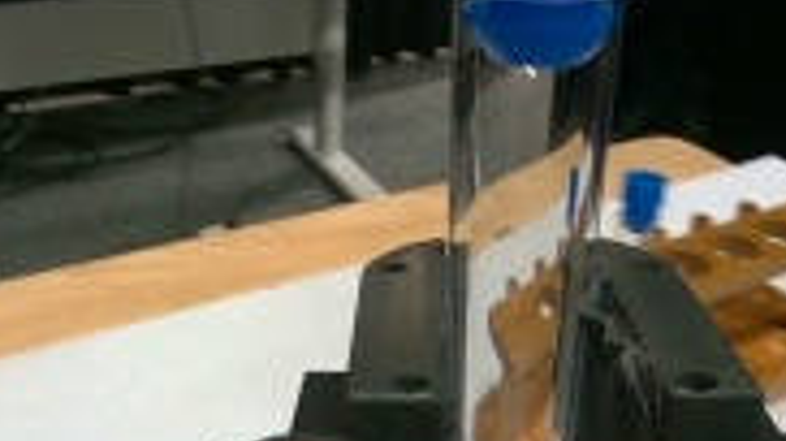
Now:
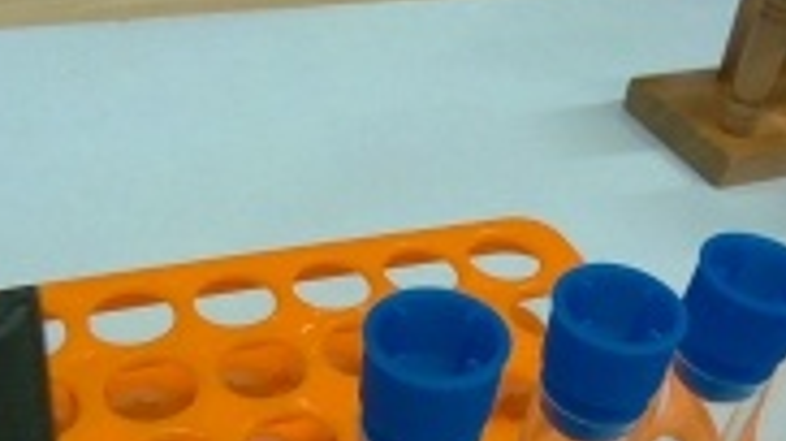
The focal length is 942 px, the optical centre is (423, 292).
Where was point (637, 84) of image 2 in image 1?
hidden
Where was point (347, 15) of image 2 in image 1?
[95, 349]
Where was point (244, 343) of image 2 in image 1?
out of view
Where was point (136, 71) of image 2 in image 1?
out of view
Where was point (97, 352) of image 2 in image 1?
out of view
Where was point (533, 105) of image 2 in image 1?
out of view
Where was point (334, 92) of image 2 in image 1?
out of view
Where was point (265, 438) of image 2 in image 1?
out of view
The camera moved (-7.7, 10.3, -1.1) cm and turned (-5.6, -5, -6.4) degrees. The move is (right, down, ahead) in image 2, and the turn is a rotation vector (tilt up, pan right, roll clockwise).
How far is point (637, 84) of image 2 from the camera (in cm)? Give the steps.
Same point in image 1: hidden, so can't triangulate
Depth ≈ 40.4 cm
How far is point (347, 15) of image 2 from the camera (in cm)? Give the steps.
Same point in image 1: (95, 349)
Lens distortion: small
With the camera's turn undone = (95, 349) rotated by (5.6, 5, 6.4) degrees = (185, 225)
Parallax in y = 225 − 15 = 210 px
Pixels from centre = 225 − 292 = -67 px
Depth = (focal length × move down − pixels from centre × move ahead) ÷ parallax = (942 × 10.3 − (-67) × (-1.1)) ÷ 210 = (9702.6 − 73.7) ÷ 210 = 9628.9 ÷ 210 = 45.9 cm
